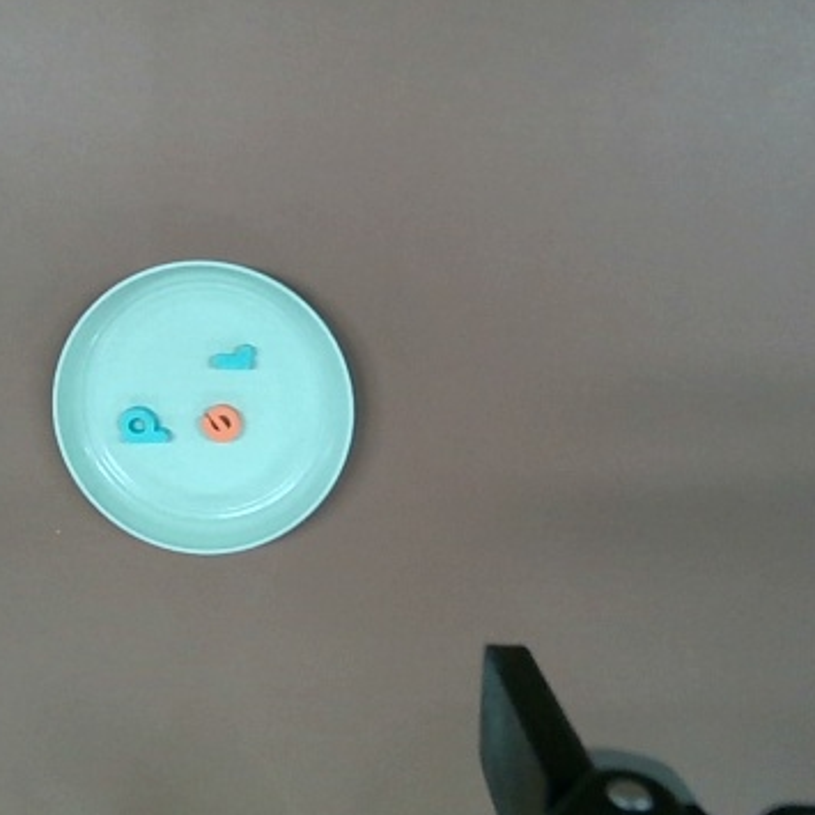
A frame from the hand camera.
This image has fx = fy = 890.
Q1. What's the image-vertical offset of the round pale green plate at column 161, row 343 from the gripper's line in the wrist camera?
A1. 0.8 cm up

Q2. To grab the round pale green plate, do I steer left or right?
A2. Left

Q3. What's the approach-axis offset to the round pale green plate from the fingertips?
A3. 43.5 cm

